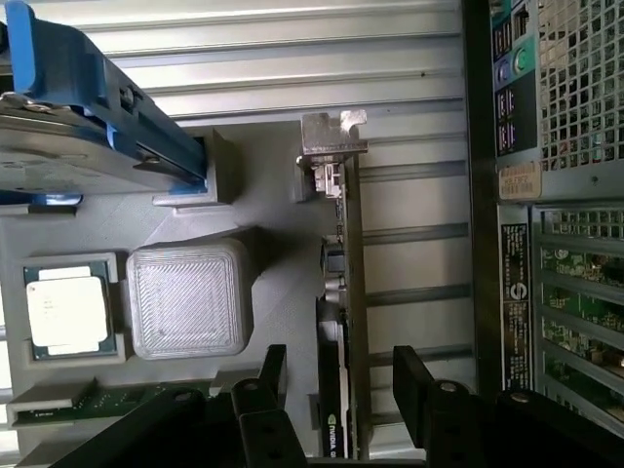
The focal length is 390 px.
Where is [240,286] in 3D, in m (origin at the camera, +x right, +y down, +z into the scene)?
(-0.018, 0.012, 0.095)

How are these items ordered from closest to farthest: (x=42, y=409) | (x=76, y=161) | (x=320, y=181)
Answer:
1. (x=76, y=161)
2. (x=320, y=181)
3. (x=42, y=409)

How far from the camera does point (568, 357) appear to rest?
7.96 inches

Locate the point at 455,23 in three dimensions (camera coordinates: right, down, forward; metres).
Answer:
(0.089, -0.133, 0.235)

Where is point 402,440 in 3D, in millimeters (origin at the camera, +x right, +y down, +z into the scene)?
(59, 131, 248)

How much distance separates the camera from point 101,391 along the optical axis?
0.738 ft

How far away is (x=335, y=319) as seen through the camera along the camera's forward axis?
0.533 feet

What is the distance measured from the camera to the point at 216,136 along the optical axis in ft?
0.649

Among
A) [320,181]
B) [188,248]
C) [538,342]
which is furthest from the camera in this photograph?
[538,342]

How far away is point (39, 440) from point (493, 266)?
28.6 centimetres

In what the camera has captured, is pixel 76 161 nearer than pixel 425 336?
Yes

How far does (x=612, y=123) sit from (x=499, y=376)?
0.512 feet

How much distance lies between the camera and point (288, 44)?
0.233 metres

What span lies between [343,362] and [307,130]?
0.323 feet

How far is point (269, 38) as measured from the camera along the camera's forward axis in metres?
0.233

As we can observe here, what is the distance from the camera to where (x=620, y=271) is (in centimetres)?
22.6

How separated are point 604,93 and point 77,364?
0.941ft

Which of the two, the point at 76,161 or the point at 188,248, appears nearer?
the point at 188,248

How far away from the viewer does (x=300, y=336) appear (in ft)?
0.772

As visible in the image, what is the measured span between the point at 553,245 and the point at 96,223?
0.263 metres

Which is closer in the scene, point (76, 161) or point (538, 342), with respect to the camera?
point (76, 161)

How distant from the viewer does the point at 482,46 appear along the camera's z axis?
8.58 inches

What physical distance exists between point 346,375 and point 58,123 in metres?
0.135
